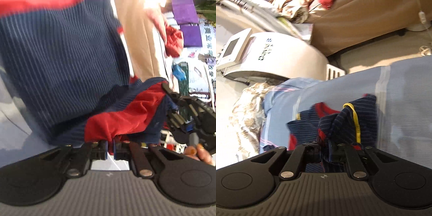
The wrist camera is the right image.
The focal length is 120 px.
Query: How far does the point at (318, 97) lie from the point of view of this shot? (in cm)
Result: It's about 34.9 cm away.
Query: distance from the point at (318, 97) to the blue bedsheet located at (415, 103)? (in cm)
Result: About 24.9 cm apart.
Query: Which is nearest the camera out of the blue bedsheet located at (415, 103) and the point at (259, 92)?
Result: Closer: the blue bedsheet located at (415, 103)
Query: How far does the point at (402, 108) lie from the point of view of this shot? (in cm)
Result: The camera is 17.7 cm from the point at (402, 108).
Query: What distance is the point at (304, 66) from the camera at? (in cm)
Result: Maybe 75.4 cm.
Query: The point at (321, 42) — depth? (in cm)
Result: 89.9 cm or so.
